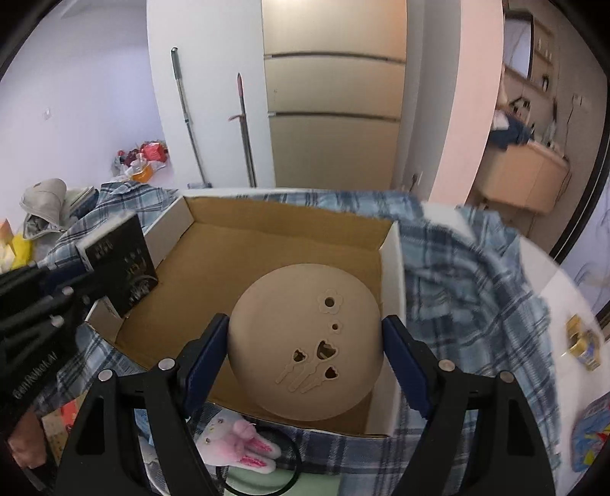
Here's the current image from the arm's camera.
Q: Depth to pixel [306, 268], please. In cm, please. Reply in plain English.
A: The camera is separated from pixel [306, 268] by 12cm.
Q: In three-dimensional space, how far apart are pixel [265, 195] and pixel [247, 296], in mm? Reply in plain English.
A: Pixel [247, 296] lies at a distance from pixel [265, 195] of about 228mm.
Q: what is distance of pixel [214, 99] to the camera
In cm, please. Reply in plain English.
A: Relative to the camera, pixel [214, 99] sits at a depth of 115cm.
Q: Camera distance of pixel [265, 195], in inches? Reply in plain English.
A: In this image, the depth of pixel [265, 195] is roughly 12in.
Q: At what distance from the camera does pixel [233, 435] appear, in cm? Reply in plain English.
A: The estimated depth of pixel [233, 435] from the camera is 10cm.
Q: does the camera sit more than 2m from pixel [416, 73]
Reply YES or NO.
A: NO
